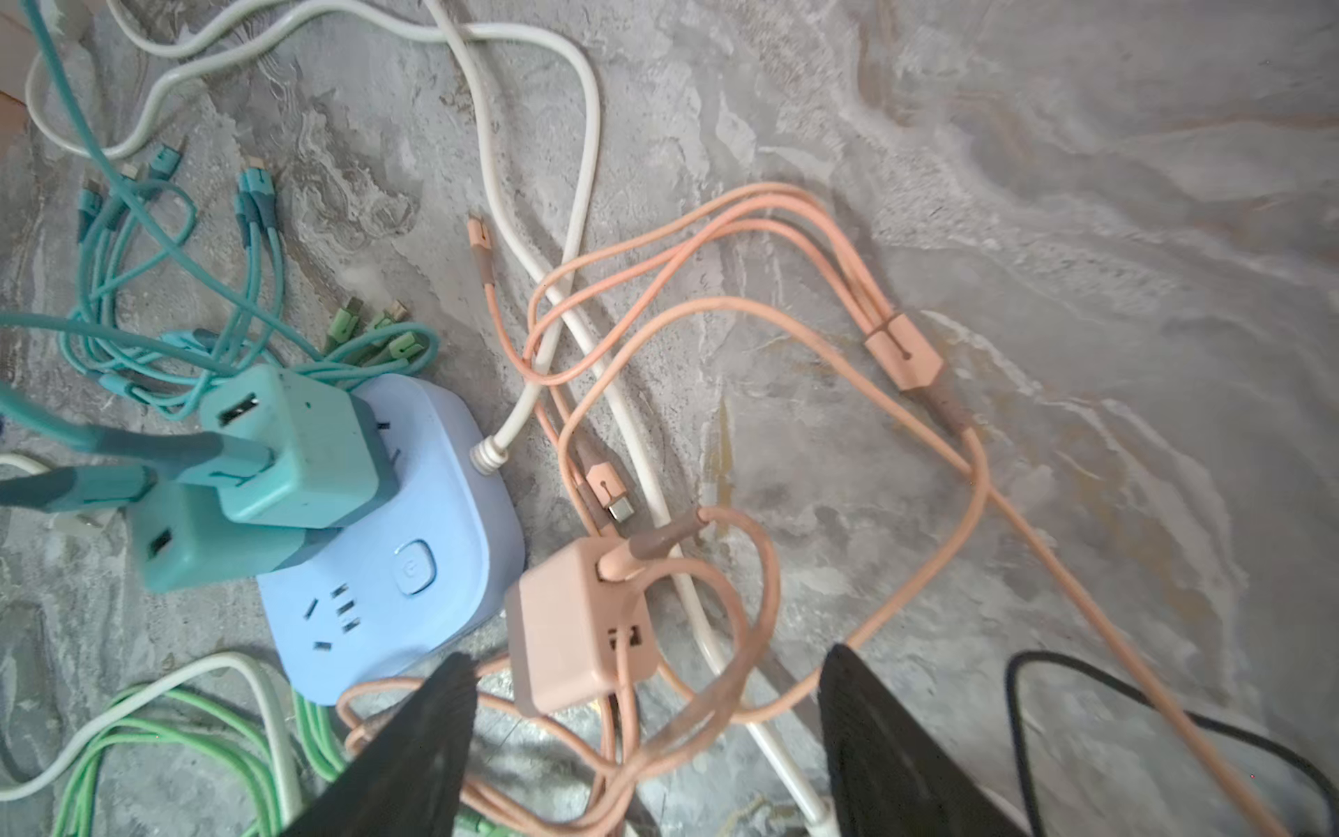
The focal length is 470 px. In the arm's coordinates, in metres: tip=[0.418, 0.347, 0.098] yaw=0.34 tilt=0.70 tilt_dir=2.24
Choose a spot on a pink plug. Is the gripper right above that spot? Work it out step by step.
Pink plug: pixel (572, 630)
Where the gripper would land: (688, 601)
Offset right in the image ≈ -0.026 m
Offset up in the image ≈ 0.000 m
Image right, in the arm's axes = (cos(yaw), sin(yaw)) = (cos(0.34), sin(0.34)) = (0.943, 0.333)
Image up, in the arm's axes = (-sin(yaw), cos(yaw)) = (-0.333, 0.943)
Move = offset right × image right + offset up × image up = -0.026 × (0.943, 0.333) + 0.000 × (-0.333, 0.943) = (-0.025, -0.009) m
Goal = tip + move = (0.418, 0.347) + (-0.025, -0.009) = (0.393, 0.338) m
Length of the move = √((-0.025)² + (-0.009)²) = 0.027 m
Lined up (within 0.02 m)? 0.027 ≥ 0.02, so no
